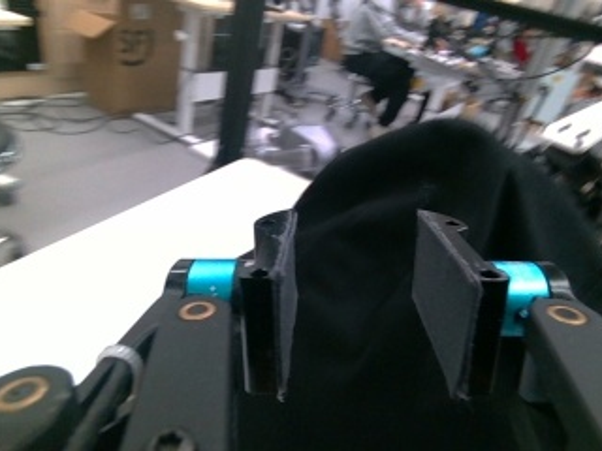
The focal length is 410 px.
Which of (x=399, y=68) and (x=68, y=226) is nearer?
(x=68, y=226)

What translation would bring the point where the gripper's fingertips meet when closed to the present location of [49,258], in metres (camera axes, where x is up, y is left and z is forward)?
(-0.027, 0.272, 0.315)

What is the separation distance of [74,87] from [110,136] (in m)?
0.639

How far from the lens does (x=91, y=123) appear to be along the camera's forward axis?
224.9 cm

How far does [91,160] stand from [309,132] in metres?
1.045

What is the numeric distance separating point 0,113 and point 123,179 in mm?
866

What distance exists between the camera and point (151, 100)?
2.521 m

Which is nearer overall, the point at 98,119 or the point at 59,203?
the point at 59,203

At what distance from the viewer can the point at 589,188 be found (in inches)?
13.48

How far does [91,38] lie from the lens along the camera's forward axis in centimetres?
227.4

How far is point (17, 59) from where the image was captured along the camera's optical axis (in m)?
2.237

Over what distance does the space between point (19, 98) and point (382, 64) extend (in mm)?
2292

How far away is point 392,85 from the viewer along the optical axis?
9.738 ft

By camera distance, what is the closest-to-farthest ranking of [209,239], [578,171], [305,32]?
[578,171] → [209,239] → [305,32]

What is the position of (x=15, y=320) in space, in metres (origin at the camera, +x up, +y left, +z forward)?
(-0.081, 0.243, 0.356)

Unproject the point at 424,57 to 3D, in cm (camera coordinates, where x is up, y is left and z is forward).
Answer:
(70.2, -51.5, 167.9)

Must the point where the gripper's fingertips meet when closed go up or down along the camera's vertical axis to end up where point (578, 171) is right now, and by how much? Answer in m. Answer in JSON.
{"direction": "up", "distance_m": 0.054}

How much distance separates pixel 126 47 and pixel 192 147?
661 mm

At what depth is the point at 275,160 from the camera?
2.188 meters

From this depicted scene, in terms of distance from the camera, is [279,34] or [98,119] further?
[279,34]

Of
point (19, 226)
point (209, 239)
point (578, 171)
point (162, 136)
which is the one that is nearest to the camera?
point (578, 171)

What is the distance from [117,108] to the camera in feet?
7.797

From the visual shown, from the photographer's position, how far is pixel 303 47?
357.1cm

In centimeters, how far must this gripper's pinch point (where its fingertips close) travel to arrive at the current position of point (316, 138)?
204.9

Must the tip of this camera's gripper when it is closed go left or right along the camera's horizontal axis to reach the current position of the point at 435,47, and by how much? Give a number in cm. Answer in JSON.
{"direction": "right", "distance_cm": 61.3}

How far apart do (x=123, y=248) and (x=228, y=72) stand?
1028 mm

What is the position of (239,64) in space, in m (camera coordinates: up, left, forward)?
(0.519, 0.196, 1.324)
